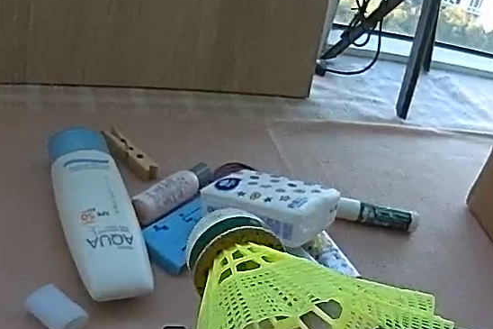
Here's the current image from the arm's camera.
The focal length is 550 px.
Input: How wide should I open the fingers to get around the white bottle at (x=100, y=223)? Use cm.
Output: 4.4 centimeters
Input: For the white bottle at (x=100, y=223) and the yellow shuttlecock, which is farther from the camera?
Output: the white bottle
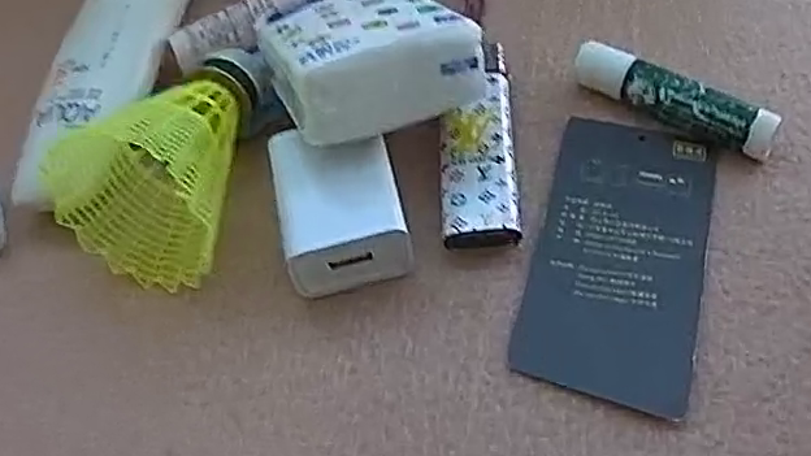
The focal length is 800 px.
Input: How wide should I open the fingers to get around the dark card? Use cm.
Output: 4.9 centimeters
